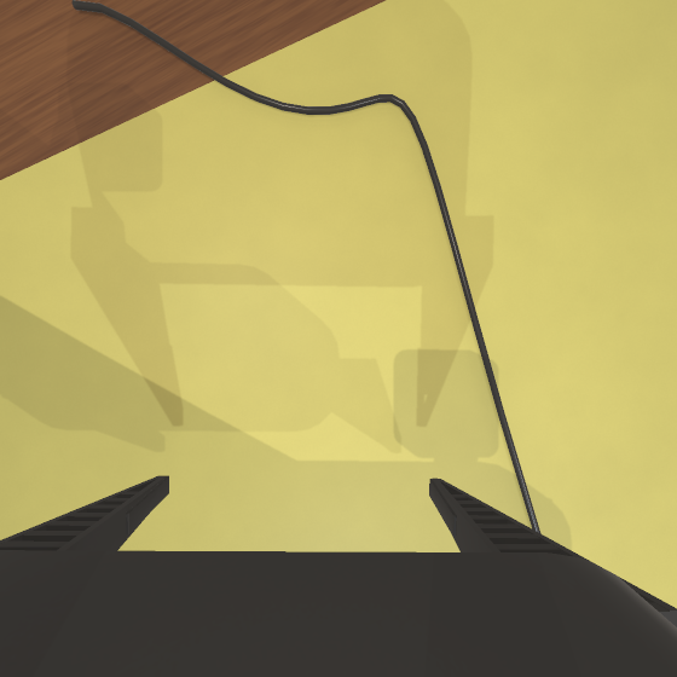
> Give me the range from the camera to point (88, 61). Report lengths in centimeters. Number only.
14.9
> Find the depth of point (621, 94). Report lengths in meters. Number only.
0.156
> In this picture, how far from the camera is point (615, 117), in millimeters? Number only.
156
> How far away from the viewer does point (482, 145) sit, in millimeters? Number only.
154
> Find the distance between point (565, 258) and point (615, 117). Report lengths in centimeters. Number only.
7.4
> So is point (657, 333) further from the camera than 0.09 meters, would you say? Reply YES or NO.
YES.
